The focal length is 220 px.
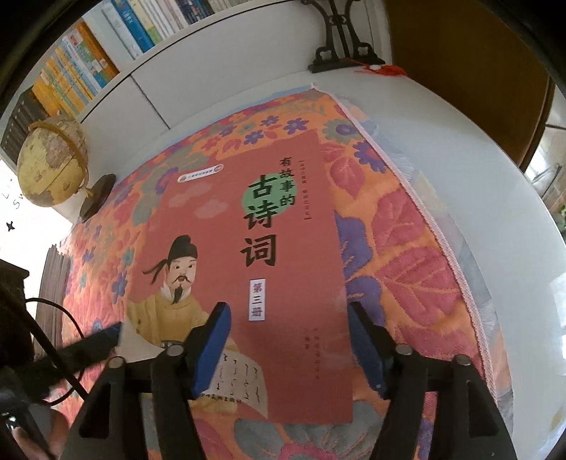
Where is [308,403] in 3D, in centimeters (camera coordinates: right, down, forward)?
(1.3, 8.4, 9.8)

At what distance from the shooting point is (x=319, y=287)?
0.126 meters

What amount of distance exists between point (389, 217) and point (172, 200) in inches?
8.25

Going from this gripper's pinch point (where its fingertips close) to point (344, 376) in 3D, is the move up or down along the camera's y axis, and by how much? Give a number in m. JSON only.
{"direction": "down", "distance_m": 0.031}

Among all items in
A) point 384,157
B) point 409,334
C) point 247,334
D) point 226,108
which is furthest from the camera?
point 226,108

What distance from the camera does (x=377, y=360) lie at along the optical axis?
0.226ft

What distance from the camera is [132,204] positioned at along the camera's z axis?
246 millimetres

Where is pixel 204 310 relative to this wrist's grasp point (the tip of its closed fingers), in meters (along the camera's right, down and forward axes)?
(-0.057, 0.005, 0.009)

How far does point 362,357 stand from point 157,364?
3.31 inches

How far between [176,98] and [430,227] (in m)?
0.476

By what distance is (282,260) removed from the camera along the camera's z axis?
5.51 inches

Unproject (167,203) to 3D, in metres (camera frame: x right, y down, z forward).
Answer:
(-0.131, -0.052, 0.211)

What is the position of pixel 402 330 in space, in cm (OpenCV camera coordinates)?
(6.4, 4.4, 10.2)

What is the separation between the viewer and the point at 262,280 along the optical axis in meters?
0.138

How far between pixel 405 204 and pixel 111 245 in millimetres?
328

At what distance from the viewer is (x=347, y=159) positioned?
16.6 centimetres

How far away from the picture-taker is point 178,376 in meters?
0.061

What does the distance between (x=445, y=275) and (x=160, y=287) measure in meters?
0.211

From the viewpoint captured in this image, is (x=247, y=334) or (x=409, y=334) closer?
(x=409, y=334)

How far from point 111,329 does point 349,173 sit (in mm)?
227

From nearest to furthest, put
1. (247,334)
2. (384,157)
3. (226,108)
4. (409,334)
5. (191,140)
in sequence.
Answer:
(409,334) < (247,334) < (384,157) < (191,140) < (226,108)

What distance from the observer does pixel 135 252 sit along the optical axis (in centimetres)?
19.7

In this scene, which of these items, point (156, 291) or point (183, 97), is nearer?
point (156, 291)

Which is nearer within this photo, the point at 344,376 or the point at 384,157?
the point at 344,376

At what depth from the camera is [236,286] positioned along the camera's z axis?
0.141 m

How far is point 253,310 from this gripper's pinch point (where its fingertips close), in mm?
21

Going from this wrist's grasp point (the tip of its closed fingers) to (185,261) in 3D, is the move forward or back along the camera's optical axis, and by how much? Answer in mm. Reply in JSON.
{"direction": "forward", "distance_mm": 35}
